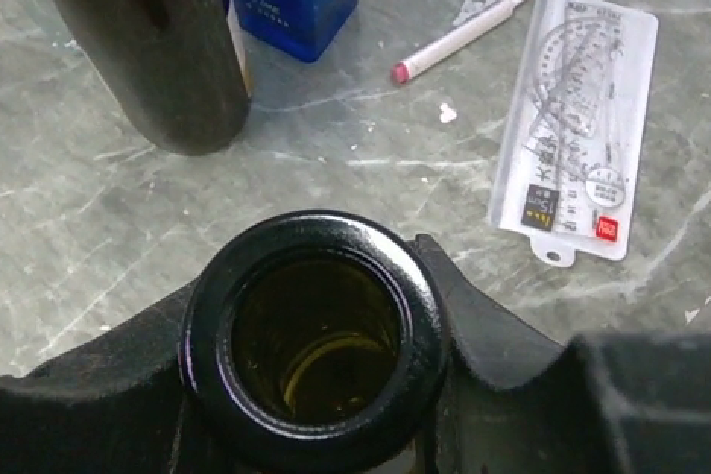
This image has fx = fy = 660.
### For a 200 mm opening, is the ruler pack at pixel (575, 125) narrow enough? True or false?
True.

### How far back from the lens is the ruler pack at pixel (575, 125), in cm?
The ruler pack at pixel (575, 125) sits about 40.3 cm away.

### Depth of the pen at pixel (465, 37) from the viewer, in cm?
I'd say 41.9 cm.

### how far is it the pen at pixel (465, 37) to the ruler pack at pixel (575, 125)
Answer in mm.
Looks like 88 mm.

